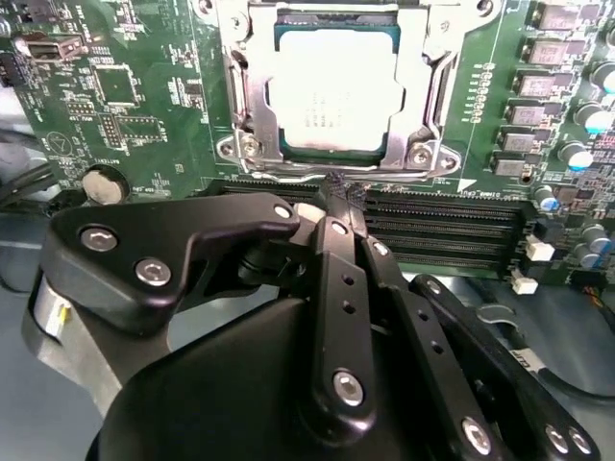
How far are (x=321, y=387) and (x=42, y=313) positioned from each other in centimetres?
5.5

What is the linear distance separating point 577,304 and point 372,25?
155 millimetres

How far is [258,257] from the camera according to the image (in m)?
0.107

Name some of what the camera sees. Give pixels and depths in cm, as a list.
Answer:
- cover-framed matte square cpu [332,96]: 13.9 cm

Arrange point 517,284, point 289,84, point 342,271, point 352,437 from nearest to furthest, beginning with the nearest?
point 352,437
point 342,271
point 289,84
point 517,284

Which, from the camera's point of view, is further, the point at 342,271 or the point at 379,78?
the point at 379,78

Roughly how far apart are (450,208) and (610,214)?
0.065 meters

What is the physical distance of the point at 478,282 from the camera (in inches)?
7.48

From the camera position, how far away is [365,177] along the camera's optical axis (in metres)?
0.164

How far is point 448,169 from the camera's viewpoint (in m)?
0.156

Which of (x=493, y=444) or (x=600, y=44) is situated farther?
(x=600, y=44)

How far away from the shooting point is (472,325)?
107 millimetres

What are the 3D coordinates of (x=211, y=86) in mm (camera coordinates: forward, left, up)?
(152, 38, 57)

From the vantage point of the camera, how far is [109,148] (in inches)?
7.00

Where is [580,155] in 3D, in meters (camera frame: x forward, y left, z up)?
(0.137, -0.100, 0.027)

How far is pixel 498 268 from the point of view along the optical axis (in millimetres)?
178

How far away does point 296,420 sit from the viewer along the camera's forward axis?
6.1cm

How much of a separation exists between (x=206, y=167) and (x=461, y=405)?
143mm
